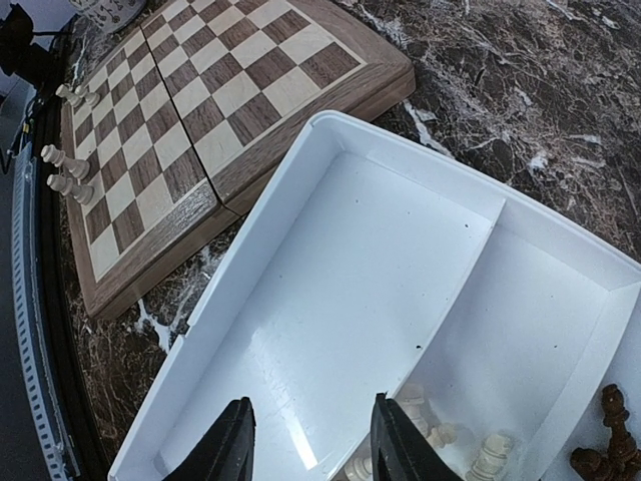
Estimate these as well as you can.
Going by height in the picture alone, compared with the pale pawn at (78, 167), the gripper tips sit lower.
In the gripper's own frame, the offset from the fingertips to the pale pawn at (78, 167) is 20.6 centimeters to the left, 3.8 centimeters up and 19.1 centimeters forward.
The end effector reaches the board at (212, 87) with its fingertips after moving 7.3 centimeters to the left, 9.1 centimeters up and 19.0 centimeters forward.
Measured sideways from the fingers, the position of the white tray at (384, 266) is 3.8 centimeters to the right.
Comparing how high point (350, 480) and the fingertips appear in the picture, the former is lower.
